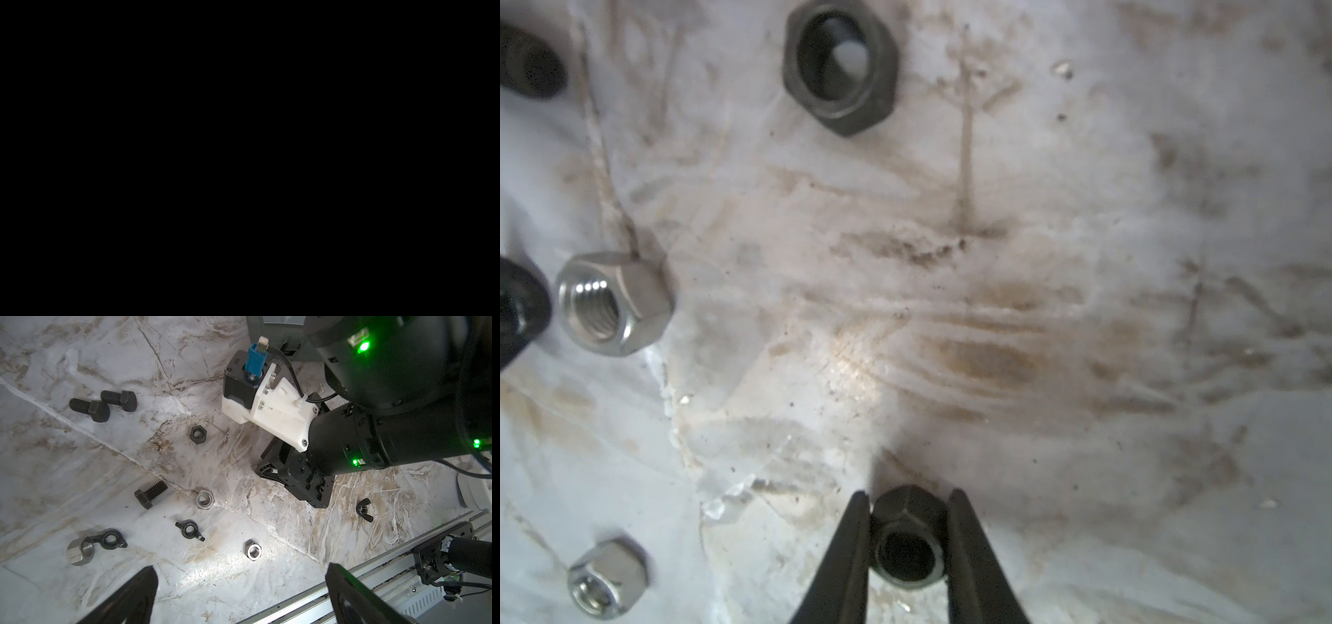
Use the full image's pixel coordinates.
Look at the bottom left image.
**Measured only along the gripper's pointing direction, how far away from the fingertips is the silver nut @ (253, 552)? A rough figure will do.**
~5 inches

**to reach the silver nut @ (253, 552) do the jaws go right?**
yep

